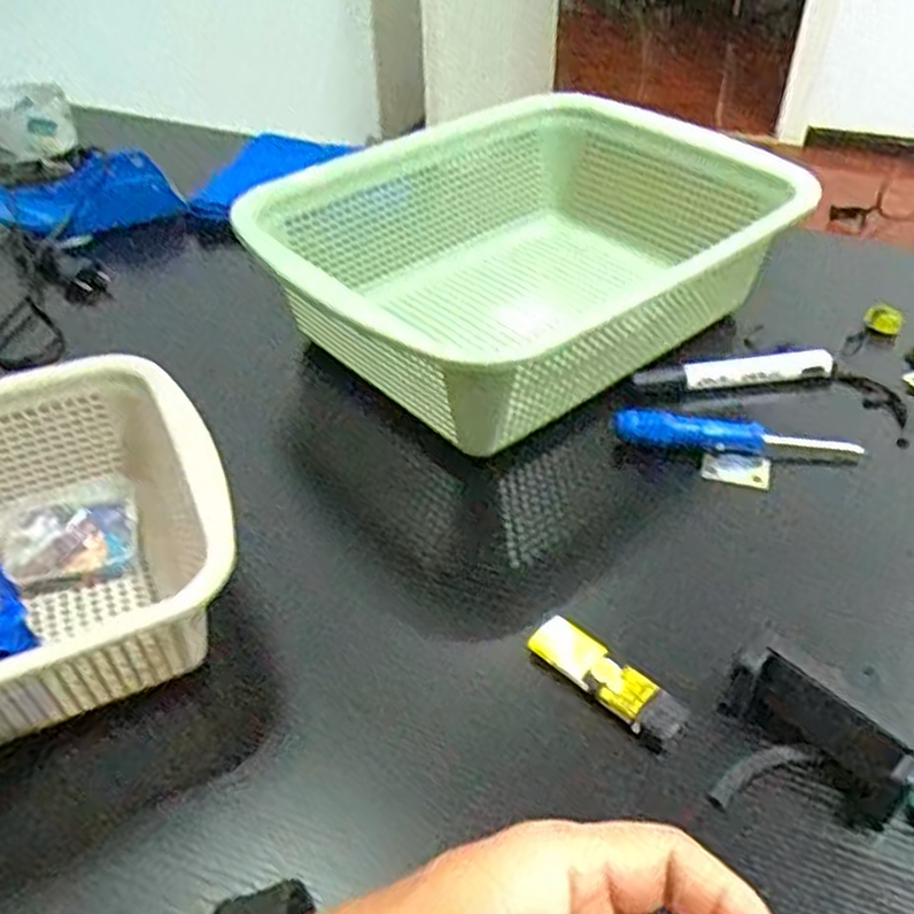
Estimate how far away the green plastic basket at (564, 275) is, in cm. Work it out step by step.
Edges: (233, 227), (821, 190)
Physical size across the view ≈ 41.4 cm
Apparent size = √((821 − 233)² + (227 − 190)²) = 589 px
Focal length ≈ 870 px
Distance = focal length × physical size / apparent size = 870 × 41.4 / 589 = 61.2 cm
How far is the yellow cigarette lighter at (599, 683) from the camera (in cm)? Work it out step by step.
Edges: (540, 625), (678, 734)
Physical size across the view ≈ 8.1 cm
Apparent size = √((678 − 540)² + (734 − 625)²) = 176 px
Distance = focal length × physical size / apparent size = 870 × 8.1 / 176 = 40.0 cm
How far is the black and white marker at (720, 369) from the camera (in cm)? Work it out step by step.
Edges: (632, 383), (834, 362)
Physical size across the view ≈ 13.4 cm
Apparent size = √((834 − 632)² + (383 − 362)²) = 203 px
Distance = focal length × physical size / apparent size = 870 × 13.4 / 203 = 57.4 cm
